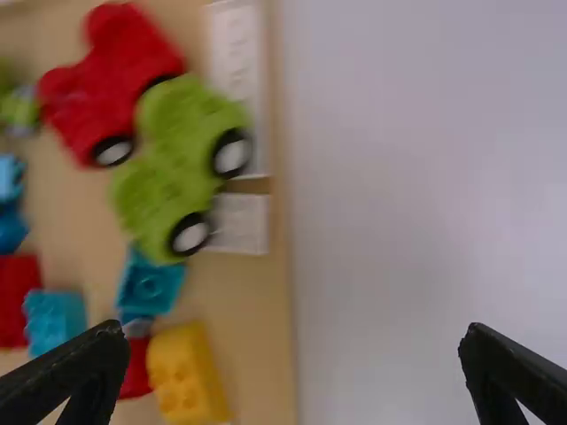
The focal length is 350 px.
Which side of the yellow block @ (187, 374) is its near side to the gripper, left or right, as the camera sees it? Answer: right
Calling sorted(objects, key=lambda o: o.y) on pixel coordinates with y pointing down, which is first, the yellow block @ (187, 374) or the teal block @ (149, 282)? Answer: the teal block
From the camera's perspective, should a hand pushing the teal block @ (149, 282) sideways away from the gripper start on its right or left side? Answer: right
